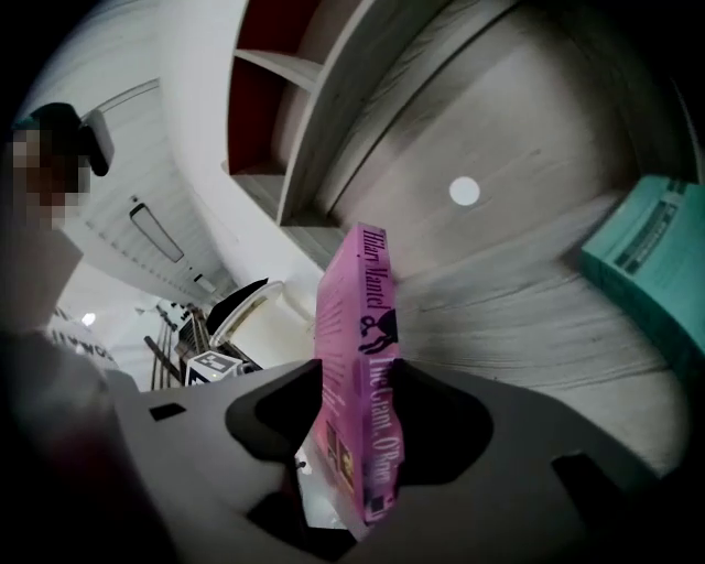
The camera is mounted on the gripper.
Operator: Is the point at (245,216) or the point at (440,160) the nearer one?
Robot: the point at (440,160)
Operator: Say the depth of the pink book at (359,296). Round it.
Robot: 0.10 m
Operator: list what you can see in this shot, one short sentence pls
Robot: A pink book in a black-tipped gripper, a teal box-like object, a wooden shelf unit with reddish compartments, a white rounded object, and a person with a blurred face.
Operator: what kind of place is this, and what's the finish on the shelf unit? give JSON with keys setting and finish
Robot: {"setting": "indoor room", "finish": "greyish wood grain"}
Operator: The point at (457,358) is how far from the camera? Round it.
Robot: 0.17 m
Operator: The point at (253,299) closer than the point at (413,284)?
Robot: no
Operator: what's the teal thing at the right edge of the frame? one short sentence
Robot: It looks like a teal box or thick book with a dark label on it.
